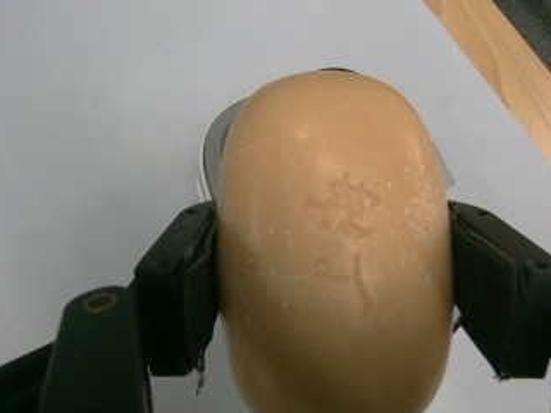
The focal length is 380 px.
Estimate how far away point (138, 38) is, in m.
0.22
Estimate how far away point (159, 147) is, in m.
0.20
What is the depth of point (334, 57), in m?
0.23
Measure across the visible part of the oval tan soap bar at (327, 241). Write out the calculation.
Actual size ≈ 5.2 cm
Endpoints: (217, 241), (450, 241)
Apparent size = 450 − 217 = 233 px
